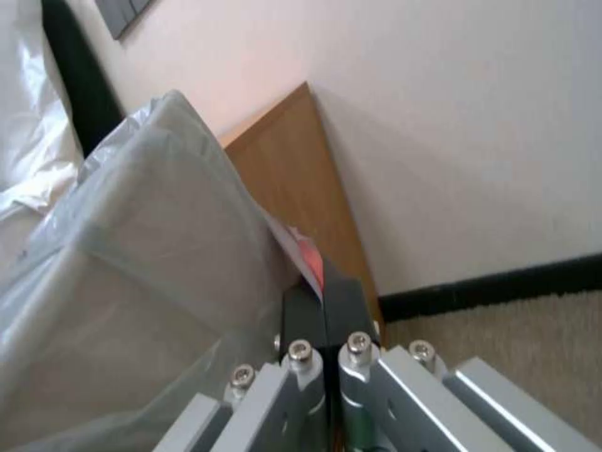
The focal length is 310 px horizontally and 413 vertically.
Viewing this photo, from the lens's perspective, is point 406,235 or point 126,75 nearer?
point 406,235

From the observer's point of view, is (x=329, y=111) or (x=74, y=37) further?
(x=74, y=37)

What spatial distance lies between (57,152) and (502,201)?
859 millimetres

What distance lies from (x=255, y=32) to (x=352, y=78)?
192 mm

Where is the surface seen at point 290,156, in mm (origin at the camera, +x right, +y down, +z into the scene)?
(-18, -79, 456)

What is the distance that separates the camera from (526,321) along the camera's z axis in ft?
1.768

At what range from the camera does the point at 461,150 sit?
513mm

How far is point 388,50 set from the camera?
19.58 inches

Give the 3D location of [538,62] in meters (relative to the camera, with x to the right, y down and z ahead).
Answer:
(0.338, -0.176, 0.434)

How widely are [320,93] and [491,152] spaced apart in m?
0.298

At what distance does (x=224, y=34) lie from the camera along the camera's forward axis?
0.586 metres

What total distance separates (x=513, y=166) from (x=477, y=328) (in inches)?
9.20

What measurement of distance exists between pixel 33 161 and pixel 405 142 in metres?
0.723

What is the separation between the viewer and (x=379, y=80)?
0.518 metres

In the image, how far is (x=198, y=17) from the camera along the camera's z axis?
0.593 metres

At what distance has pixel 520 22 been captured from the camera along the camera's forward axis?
1.392 ft

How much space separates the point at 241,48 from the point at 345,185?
0.283 meters

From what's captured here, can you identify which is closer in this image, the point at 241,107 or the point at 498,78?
the point at 498,78

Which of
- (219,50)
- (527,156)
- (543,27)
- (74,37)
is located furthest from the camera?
(74,37)

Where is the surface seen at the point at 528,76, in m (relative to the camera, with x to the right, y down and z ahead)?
(0.332, -0.165, 0.444)

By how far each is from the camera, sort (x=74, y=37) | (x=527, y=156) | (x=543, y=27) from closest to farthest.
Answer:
(x=543, y=27) < (x=527, y=156) < (x=74, y=37)

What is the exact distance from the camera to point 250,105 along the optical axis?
0.623 m

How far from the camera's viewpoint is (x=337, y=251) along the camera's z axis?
1.777 ft
